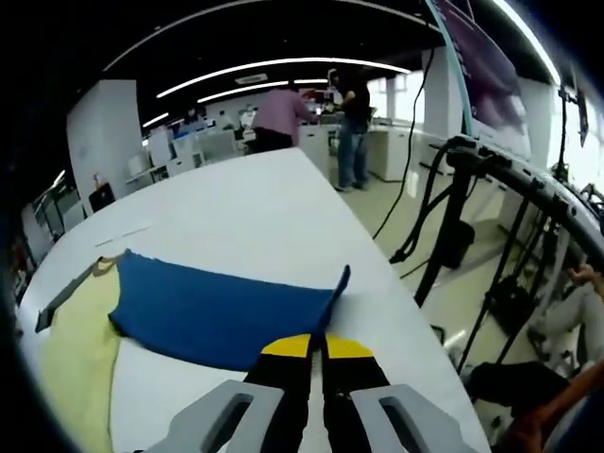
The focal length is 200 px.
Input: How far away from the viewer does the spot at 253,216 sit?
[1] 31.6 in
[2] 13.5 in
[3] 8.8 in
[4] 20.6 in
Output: 2
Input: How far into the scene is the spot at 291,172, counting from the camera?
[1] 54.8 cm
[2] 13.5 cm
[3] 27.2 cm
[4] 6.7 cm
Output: 1
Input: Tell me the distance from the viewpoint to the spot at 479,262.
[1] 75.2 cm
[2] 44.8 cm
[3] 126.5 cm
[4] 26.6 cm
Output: 3
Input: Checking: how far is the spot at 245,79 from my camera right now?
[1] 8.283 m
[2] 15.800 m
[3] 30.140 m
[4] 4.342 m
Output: 4
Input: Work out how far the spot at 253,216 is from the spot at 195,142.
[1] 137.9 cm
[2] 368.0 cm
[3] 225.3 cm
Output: 3
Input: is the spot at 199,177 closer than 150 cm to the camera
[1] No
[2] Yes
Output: 2
